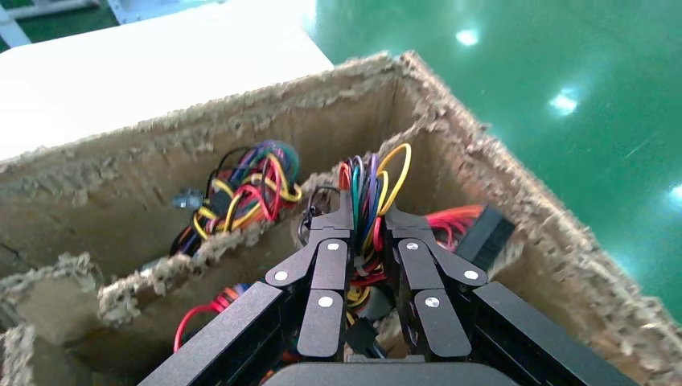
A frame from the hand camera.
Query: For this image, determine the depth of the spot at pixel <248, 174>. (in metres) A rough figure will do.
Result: 0.21 m.
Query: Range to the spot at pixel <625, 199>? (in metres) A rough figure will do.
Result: 1.20 m.
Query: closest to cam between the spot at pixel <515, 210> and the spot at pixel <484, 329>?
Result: The spot at pixel <484, 329>.
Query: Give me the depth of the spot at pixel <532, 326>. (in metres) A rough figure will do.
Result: 0.08 m.
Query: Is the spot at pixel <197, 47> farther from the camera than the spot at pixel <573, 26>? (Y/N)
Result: N.
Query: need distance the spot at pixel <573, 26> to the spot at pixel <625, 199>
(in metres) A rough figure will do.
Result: 1.10 m.
